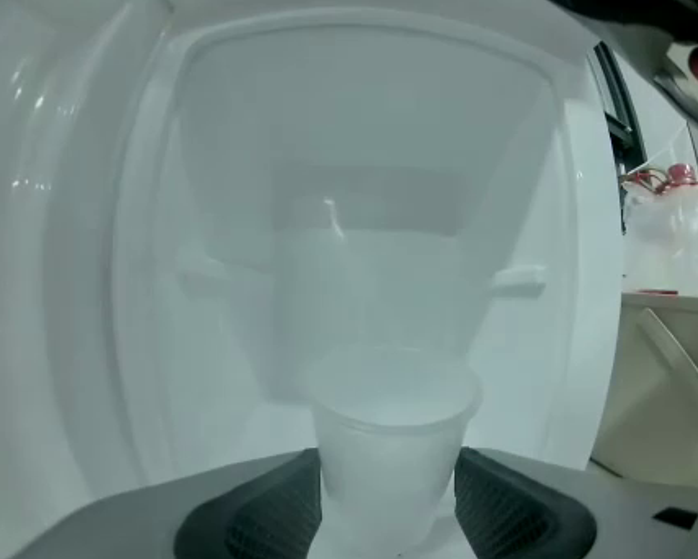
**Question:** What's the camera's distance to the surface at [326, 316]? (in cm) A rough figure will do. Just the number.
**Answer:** 27

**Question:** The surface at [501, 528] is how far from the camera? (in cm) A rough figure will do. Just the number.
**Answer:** 4

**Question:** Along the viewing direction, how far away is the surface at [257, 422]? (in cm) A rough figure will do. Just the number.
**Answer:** 22

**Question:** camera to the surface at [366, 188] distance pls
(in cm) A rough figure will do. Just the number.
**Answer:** 27

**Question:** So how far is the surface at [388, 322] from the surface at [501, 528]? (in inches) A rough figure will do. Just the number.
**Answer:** 9

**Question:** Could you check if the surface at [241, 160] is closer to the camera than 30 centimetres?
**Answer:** yes

